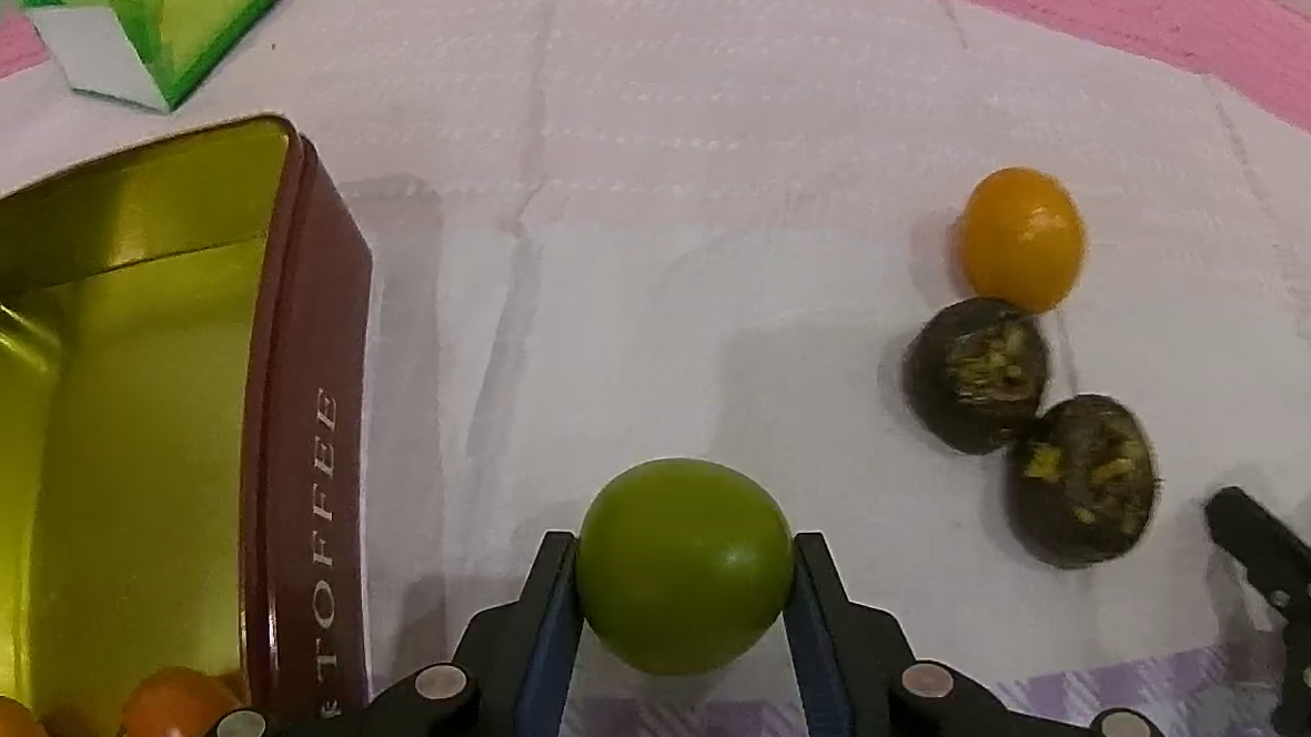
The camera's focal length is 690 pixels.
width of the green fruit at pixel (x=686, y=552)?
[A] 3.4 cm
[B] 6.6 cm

A

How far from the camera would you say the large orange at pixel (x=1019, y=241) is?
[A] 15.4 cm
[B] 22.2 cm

A

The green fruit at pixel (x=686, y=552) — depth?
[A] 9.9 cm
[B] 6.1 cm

A

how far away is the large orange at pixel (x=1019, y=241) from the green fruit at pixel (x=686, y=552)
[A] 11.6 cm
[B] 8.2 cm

A

